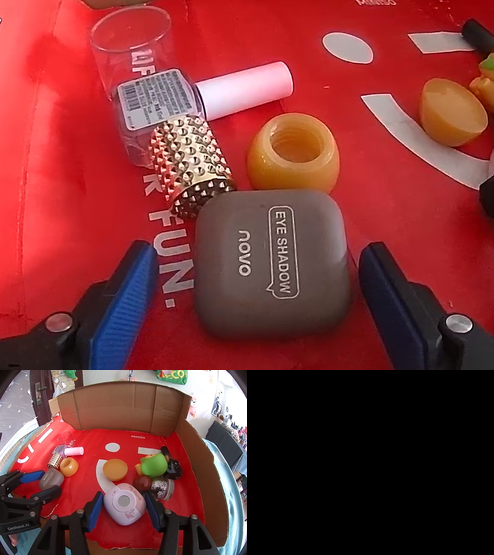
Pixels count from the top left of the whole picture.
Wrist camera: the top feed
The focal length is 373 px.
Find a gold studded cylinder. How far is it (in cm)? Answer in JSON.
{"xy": [190, 159], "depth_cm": 12.5}
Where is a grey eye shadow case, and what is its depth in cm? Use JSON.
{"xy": [272, 261], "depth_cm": 10.7}
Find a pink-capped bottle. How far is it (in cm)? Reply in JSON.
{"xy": [199, 97], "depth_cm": 14.8}
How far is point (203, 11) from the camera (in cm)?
21.8
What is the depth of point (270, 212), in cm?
11.6
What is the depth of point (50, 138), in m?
0.139
